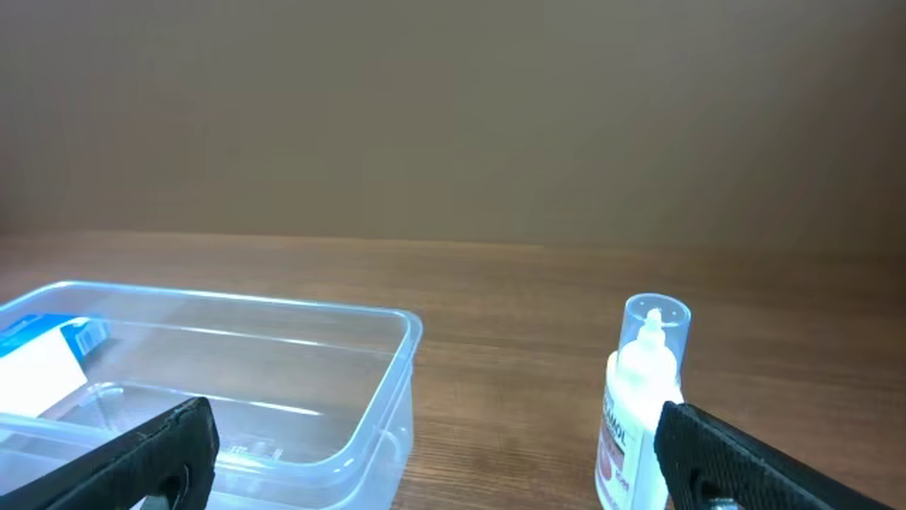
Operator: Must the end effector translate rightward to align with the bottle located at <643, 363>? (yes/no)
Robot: Yes
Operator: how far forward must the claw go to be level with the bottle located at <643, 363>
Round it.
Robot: Approximately 4in
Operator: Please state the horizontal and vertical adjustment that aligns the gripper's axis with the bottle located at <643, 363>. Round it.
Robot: 4in to the right, then 3in down
